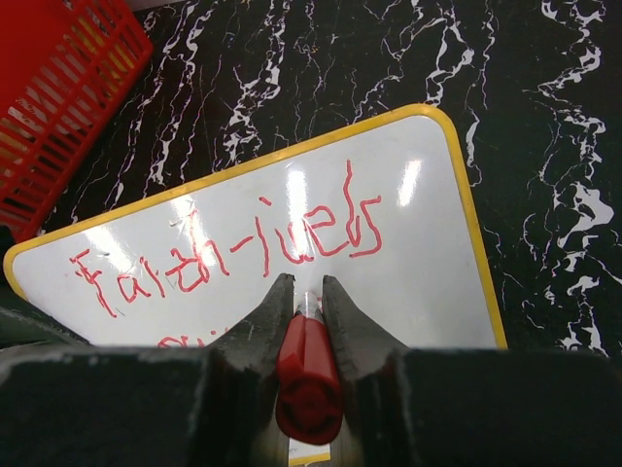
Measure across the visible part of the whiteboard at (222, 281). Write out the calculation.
True size ≈ 28.3 cm
Opposite edges: (59, 321), (477, 220)
Size in pixels = sqrt((477 - 59)^2 + (321 - 220)^2) = 430 px
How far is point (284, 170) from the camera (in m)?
0.22
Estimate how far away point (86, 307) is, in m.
0.26
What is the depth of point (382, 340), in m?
0.08
